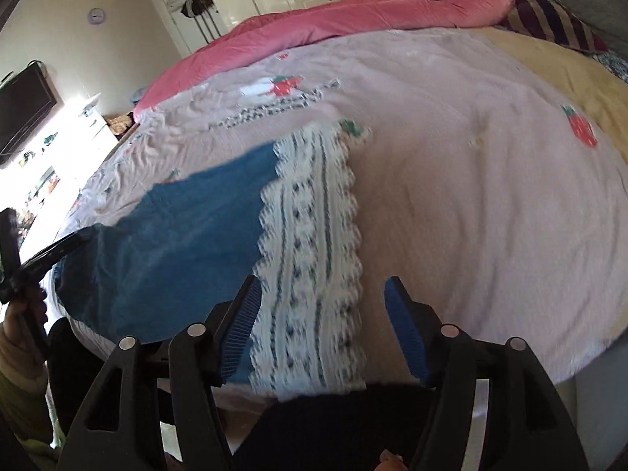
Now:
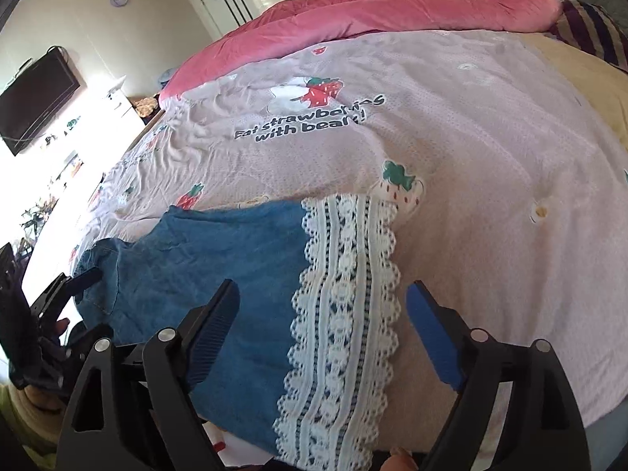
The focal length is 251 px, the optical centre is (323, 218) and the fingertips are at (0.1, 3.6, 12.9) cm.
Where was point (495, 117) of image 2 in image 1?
[437, 83]
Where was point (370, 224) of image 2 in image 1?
[326, 139]
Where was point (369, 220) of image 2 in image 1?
[325, 136]
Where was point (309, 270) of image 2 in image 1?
[270, 189]
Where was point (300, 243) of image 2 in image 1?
[268, 172]
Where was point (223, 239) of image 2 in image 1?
[201, 192]
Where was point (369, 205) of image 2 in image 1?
[326, 126]
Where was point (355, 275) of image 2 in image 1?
[313, 182]
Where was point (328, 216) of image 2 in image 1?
[294, 139]
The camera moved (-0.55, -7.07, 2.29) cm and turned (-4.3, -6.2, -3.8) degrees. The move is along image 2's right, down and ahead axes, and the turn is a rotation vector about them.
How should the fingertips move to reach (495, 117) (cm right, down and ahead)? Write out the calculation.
Match in image 1: (437, 83)
Lens distortion: too large to triangulate
Depth by eye ≈ 21.2 cm
Right of the camera ≈ 19.1 cm
Down from the camera ≈ -11.1 cm
From the fingertips = (right, down, depth) − fingertips = (19.1, -11.1, 21.2) − (0.1, 3.6, 12.9) = (19.0, -14.7, 8.3) cm
Between the fingers? no
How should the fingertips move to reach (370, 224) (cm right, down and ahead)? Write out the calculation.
Match in image 1: (326, 139)
Lens distortion: small
With the camera's turn undone = (326, 139) rotated by (4.3, 6.2, 3.8) degrees = (360, 118)
Disparity in y = 118 − 224 = -106 px
Pixels from centre = 118 − 218 = -100 px
Depth = (focal length × move down − pixels from centre × move ahead) ÷ disparity = (251 × (-7.07) − (-100) × 2.29) ÷ (-106) = (-1774.57 − (-229)) ÷ (-106) = -1545.57 ÷ (-106) = 14.6 cm
Right of the camera = (x − centre x) × depth ÷ focal length = (370 − 323) × 14.6 ÷ 251 = 2.7 cm
Down from the camera = (y − centre y) × depth ÷ focal length = (224 − 218) × 14.6 ÷ 251 = 0.3 cm
From the fingertips = (right, down, depth) − fingertips = (2.7, 0.3, 14.6) − (0.1, 3.6, 12.9) = (2.6, -3.3, 1.7) cm
Between the fingers? no
